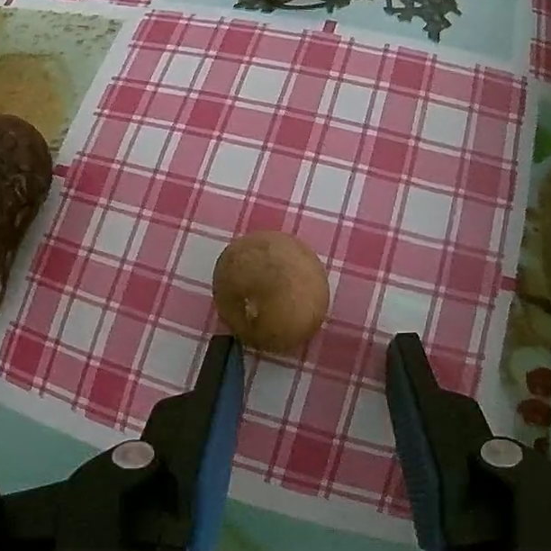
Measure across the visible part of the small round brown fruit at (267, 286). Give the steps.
True size ≈ 2.8 cm
Endpoints: (227, 246), (314, 333)
Size in the image = √((314 - 227)² + (333 - 246)²) = 123 px
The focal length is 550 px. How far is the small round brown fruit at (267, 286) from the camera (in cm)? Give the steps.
Distance from the camera = focal length × true size / size in the image = 550 × 2.8 / 123 = 12.5 cm
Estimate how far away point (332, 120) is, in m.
0.152
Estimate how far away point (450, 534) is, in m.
0.067
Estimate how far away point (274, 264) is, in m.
0.119
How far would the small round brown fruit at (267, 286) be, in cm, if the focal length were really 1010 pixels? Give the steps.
Distance from the camera = focal length × true size / size in the image = 1010 × 2.8 / 123 = 23.0 cm
